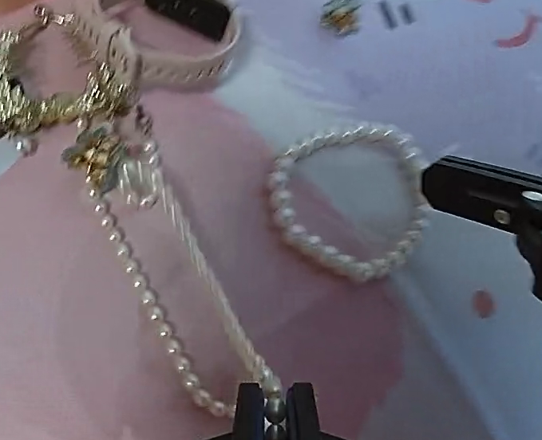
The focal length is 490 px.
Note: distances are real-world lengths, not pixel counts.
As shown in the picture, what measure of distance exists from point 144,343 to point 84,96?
0.329 feet

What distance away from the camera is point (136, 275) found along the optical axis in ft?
0.562

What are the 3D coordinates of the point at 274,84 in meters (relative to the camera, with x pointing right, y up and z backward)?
(0.002, 0.062, -0.219)

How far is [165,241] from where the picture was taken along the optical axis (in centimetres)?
17.9

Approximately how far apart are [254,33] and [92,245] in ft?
0.419

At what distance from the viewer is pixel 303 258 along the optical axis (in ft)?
0.626

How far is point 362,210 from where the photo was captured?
0.206 m

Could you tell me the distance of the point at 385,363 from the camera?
18.4 cm

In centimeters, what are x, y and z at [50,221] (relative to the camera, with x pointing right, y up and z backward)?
(-8.2, 0.1, -17.0)

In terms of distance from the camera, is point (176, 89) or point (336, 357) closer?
point (336, 357)

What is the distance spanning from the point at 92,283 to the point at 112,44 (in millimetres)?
92

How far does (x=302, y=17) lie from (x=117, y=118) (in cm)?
11.2

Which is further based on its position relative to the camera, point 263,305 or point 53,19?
point 53,19

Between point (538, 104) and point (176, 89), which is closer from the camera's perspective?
point (176, 89)

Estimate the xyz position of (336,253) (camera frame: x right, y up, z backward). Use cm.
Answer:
(2.5, -1.3, -19.0)

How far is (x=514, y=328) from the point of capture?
206mm

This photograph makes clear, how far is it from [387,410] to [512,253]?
0.104 metres

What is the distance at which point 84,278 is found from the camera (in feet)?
0.545

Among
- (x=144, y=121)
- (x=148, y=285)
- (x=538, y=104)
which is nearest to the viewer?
(x=148, y=285)

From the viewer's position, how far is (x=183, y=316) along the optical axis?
0.170 meters

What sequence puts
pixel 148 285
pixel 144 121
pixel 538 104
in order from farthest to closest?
pixel 538 104 > pixel 144 121 > pixel 148 285

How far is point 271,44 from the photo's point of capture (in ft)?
0.748

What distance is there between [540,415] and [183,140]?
20.4cm
